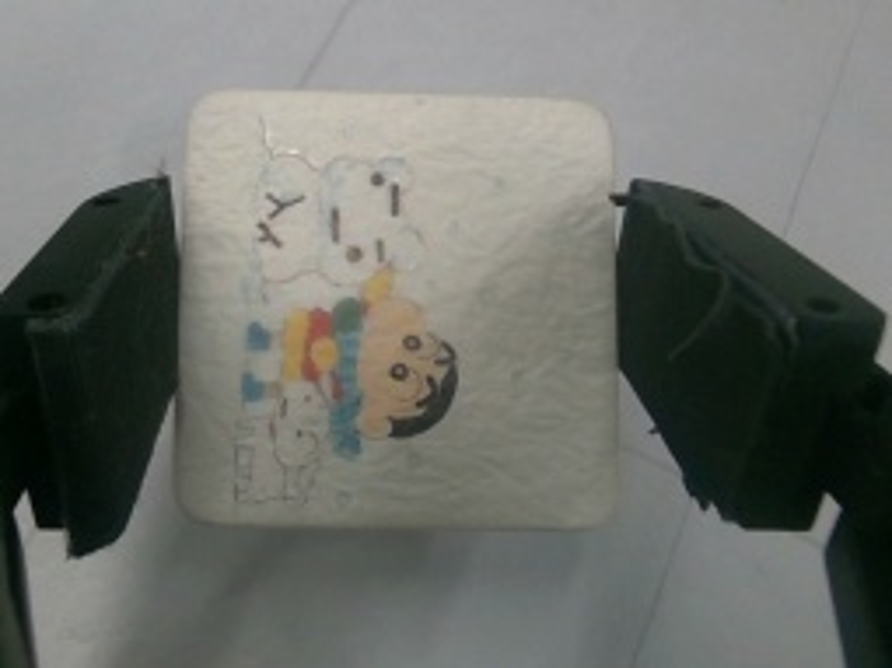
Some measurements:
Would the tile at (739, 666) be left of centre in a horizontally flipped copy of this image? yes
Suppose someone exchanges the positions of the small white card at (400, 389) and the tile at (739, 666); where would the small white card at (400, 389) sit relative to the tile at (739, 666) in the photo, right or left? right
